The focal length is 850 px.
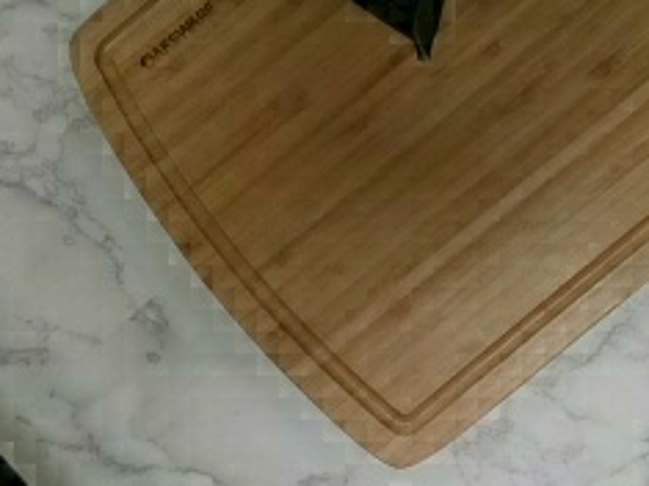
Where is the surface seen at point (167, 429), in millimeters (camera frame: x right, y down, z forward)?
(-83, 98, 463)

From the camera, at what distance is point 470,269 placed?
42.9 centimetres

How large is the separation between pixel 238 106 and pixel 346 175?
0.069m

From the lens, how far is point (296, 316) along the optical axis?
439 millimetres

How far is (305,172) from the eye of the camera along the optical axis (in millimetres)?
446

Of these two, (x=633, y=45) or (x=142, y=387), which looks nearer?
(x=633, y=45)

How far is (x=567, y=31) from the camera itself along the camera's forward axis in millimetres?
429

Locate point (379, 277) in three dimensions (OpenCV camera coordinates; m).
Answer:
(0.028, 0.018, 0.435)

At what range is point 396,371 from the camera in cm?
42.9

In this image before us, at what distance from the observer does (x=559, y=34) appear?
43.0 centimetres

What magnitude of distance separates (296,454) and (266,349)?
0.059 meters

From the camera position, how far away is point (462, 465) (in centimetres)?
43.6

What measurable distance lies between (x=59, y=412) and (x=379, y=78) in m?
0.247

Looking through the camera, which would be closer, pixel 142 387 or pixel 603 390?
pixel 603 390

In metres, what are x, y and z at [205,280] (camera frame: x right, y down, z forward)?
(-0.061, 0.019, 0.449)

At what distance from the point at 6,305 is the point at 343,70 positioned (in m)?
0.223

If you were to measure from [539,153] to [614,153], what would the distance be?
3.7 centimetres

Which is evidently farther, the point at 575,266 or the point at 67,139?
the point at 67,139

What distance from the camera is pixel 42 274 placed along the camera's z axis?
47.9 cm

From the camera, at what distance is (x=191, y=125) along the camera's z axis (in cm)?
45.7

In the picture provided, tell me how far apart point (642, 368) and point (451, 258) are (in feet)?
0.365
